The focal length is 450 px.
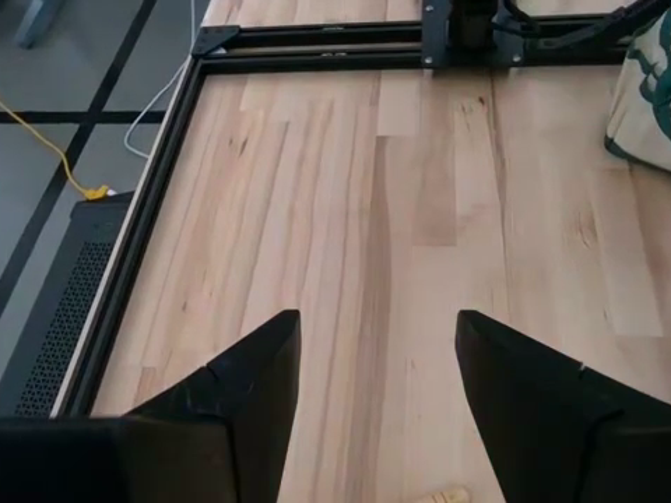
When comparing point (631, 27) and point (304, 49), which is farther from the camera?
point (304, 49)

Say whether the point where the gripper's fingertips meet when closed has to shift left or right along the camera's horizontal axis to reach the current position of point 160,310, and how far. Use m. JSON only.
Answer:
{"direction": "left", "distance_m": 0.194}

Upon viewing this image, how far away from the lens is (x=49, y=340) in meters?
0.65

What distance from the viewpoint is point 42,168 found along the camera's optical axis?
5.927 feet

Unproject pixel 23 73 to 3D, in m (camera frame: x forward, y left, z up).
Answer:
(2.132, 1.469, 0.839)

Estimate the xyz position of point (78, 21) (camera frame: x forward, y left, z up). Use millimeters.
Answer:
(2288, 1294, 1161)

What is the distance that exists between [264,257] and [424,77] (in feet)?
1.05

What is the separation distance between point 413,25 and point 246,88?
24.2 centimetres

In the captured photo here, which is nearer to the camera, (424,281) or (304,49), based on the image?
(424,281)

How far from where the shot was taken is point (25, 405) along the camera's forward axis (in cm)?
61.0

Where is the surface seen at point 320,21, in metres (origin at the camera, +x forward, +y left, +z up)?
(0.659, 0.021, 0.335)

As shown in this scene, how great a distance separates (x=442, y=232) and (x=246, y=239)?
0.694ft

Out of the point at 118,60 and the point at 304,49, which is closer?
the point at 304,49

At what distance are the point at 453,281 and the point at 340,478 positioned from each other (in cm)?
20.9

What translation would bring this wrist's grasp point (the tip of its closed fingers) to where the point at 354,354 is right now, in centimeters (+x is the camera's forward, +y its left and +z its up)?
(31.4, -0.6, -7.6)

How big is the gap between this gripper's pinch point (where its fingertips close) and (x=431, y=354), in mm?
324

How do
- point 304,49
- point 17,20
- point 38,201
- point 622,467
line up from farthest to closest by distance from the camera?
point 17,20 > point 38,201 > point 304,49 > point 622,467

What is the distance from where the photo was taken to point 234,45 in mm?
649

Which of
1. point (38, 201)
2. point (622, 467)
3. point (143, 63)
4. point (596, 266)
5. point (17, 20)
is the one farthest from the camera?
point (17, 20)

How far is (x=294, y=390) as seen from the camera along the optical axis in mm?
98

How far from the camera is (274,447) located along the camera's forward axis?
8.3 cm

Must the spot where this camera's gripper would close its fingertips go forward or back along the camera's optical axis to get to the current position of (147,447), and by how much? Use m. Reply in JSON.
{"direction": "back", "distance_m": 0.069}

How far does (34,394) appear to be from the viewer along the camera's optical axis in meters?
0.62

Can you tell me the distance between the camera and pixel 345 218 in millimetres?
498

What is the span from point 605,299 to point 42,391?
0.70 meters

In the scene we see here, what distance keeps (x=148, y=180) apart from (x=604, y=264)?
50.4cm

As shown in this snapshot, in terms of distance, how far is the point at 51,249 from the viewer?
1.60 m
